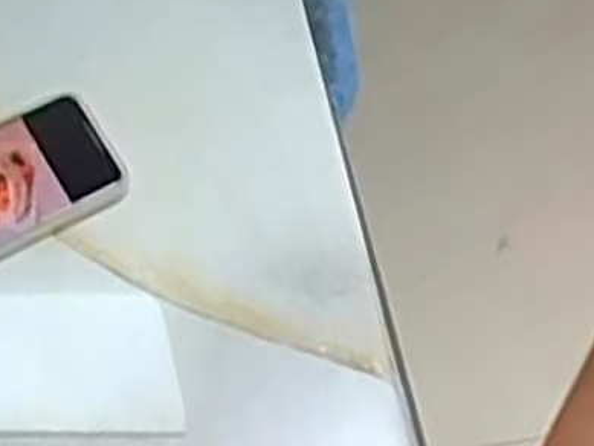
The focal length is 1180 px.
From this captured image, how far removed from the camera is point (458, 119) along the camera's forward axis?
1740mm

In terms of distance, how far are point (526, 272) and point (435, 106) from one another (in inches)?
10.96

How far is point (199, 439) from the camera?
1.997ft

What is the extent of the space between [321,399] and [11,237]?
7.44 inches

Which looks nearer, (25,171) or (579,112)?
(25,171)

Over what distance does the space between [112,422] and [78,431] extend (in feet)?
0.058

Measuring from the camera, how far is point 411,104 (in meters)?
1.725

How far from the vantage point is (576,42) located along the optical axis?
1.803m

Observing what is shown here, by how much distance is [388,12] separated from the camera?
172.8 cm

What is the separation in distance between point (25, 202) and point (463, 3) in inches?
48.44

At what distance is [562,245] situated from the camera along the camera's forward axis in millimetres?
1771

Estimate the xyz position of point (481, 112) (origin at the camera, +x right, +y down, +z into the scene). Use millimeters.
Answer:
(274, -165, 1754)

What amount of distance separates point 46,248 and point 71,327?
0.048 m

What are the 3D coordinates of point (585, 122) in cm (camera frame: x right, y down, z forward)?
(43.7, -15.3, 179.8)

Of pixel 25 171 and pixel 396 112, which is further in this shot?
pixel 396 112

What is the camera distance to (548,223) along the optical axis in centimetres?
176.5

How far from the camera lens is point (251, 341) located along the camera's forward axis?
24.66 inches

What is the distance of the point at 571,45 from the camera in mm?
1805

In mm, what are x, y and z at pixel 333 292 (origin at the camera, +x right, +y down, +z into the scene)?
(20, 39, 666)

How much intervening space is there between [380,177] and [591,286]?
1.176 feet
